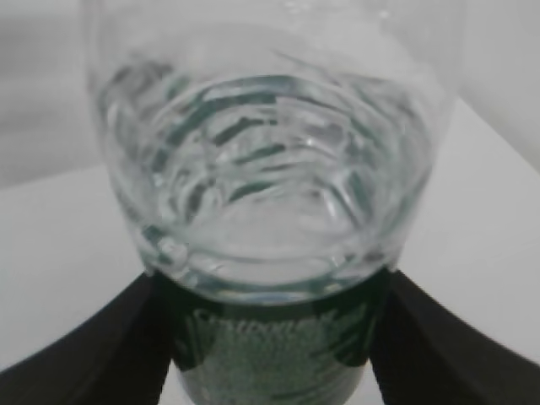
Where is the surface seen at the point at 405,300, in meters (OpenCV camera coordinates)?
(0.029, 0.025, 0.091)

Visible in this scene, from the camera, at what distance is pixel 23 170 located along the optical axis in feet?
0.823

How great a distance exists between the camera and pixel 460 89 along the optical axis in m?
0.411

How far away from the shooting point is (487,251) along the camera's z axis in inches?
11.83

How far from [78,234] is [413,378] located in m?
0.204

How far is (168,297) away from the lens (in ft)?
0.347

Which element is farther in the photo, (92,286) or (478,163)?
(478,163)

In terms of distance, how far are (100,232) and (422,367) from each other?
0.668 ft

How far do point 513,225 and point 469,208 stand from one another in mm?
36

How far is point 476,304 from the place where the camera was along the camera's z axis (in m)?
0.271

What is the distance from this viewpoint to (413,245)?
0.947 feet

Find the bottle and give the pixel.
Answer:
(270, 169)

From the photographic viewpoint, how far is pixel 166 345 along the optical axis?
10.6 centimetres

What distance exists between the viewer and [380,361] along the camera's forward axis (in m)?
0.104

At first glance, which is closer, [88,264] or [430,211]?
[88,264]

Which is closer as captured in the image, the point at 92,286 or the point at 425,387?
the point at 425,387

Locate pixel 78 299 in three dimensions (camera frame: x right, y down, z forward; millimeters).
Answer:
(-99, 57, 213)

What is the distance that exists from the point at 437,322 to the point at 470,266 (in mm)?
232
